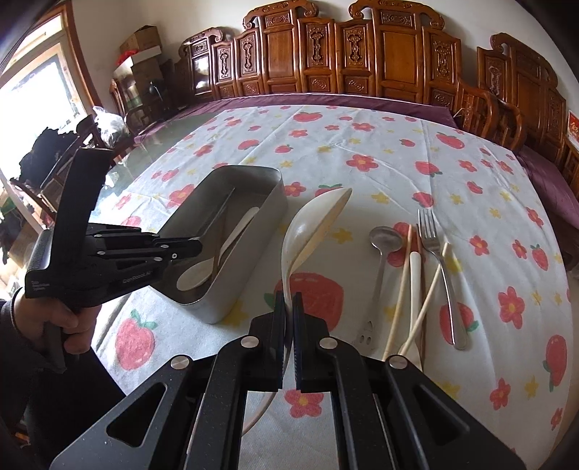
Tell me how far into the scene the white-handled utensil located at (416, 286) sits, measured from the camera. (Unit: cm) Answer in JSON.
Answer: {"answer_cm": 20.4}
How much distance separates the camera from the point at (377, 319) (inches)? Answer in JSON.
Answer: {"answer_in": 7.8}
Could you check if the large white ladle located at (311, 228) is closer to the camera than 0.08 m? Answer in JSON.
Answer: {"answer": false}
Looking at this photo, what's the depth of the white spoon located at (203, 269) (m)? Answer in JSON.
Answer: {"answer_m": 0.254}
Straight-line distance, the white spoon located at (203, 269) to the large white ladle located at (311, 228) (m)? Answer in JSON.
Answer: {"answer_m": 0.185}
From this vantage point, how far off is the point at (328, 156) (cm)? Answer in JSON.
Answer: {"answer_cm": 38.8}
